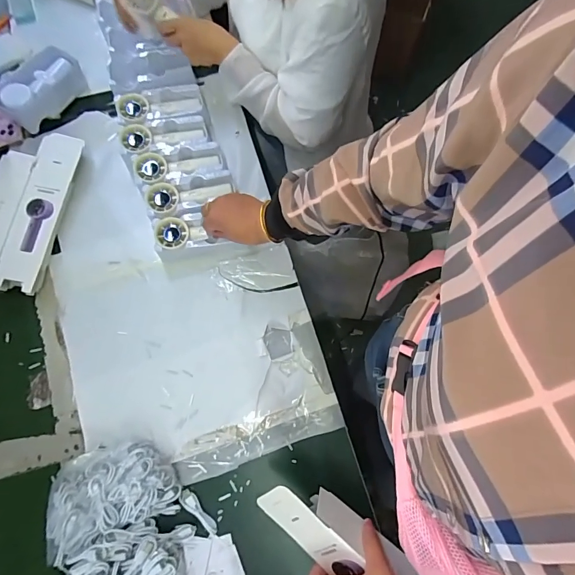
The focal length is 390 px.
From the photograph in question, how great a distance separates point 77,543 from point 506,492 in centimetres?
61.1

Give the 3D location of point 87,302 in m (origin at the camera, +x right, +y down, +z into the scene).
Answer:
(-0.341, 0.026, 0.691)

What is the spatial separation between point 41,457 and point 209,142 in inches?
22.11

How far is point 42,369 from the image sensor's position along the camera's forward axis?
0.678 m

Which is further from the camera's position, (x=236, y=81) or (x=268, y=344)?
(x=236, y=81)

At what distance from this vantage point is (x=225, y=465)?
2.061 feet

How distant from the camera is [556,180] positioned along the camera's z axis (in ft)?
0.559

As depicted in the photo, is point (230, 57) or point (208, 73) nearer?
point (230, 57)

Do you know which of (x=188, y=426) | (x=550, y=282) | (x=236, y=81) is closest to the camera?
(x=550, y=282)

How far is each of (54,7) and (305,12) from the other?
0.644 m

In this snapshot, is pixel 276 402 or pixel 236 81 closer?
pixel 276 402

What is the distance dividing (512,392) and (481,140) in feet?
0.447

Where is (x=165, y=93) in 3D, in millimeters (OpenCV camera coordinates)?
(-229, -370, 771)

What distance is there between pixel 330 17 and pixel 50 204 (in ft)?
1.814

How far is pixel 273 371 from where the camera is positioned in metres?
0.662

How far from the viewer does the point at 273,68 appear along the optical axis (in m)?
0.712

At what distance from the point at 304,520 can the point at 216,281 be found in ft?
1.341

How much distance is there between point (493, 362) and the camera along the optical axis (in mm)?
189

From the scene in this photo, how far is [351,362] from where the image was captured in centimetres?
139.7

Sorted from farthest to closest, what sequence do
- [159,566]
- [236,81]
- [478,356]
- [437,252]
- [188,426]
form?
[236,81], [188,426], [159,566], [437,252], [478,356]

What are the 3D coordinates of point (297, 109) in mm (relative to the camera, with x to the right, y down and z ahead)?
(20, -309, 688)

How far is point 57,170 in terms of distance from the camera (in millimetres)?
727

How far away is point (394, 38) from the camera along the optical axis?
1478mm
